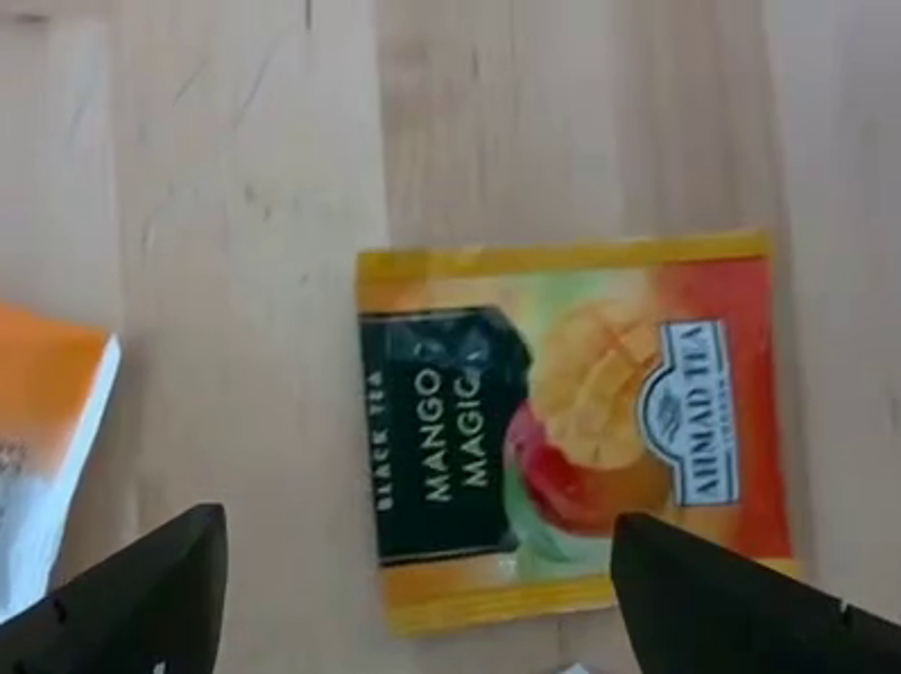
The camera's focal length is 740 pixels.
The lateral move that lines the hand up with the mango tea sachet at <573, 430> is 3 centimeters right.
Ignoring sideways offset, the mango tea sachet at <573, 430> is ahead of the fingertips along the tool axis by 3 centimeters.
